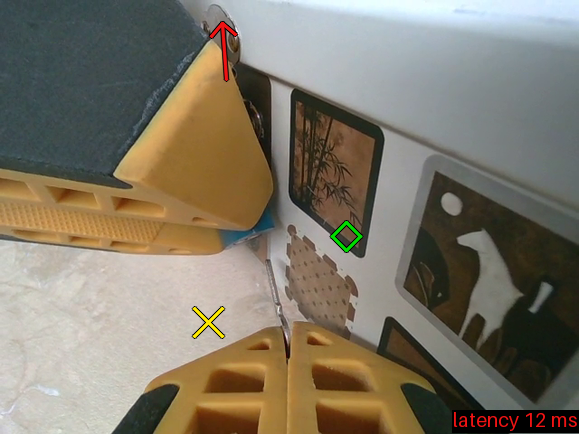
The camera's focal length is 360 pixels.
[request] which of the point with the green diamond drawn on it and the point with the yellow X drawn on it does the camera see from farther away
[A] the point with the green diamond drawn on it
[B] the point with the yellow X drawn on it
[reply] [B] the point with the yellow X drawn on it
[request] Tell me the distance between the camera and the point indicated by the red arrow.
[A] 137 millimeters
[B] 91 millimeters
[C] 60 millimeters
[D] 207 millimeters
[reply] [B] 91 millimeters
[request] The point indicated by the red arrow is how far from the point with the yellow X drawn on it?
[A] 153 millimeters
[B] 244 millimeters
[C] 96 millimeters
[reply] [A] 153 millimeters
